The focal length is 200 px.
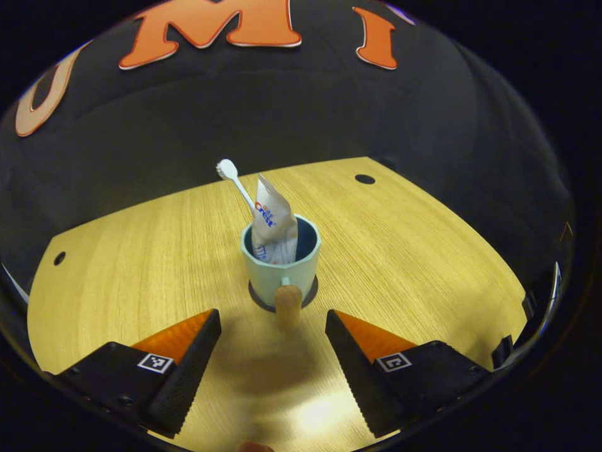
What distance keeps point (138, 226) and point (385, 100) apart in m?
0.737

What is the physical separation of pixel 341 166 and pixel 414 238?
0.303 m

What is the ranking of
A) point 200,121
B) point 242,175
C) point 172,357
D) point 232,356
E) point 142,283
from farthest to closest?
1. point 242,175
2. point 200,121
3. point 142,283
4. point 232,356
5. point 172,357

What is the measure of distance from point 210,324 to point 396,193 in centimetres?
45.8

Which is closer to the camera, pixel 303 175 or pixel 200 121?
pixel 200 121

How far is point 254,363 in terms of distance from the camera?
0.546 ft

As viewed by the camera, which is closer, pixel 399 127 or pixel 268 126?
pixel 268 126

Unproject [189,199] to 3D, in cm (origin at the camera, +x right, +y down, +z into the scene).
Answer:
(-25.0, -7.1, 40.1)

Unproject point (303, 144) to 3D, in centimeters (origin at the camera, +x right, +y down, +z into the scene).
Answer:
(1.2, -23.6, 47.3)

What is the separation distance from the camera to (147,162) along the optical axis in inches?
12.72

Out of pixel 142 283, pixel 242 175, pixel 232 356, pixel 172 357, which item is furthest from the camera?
pixel 242 175

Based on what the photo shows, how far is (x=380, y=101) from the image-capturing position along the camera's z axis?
0.432 meters

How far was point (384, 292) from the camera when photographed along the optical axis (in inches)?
9.43

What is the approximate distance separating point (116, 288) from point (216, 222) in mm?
238

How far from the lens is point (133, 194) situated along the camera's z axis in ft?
1.171

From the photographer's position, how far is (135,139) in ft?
0.887

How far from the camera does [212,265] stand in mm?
272

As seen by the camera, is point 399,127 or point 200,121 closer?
point 200,121

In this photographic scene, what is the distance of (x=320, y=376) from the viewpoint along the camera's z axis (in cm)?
15.7

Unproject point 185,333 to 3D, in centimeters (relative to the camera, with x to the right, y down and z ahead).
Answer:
(-6.9, 7.6, 9.3)

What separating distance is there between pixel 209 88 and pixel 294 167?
30.6 cm

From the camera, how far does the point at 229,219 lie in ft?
1.156

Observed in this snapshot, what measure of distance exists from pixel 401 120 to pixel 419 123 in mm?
64
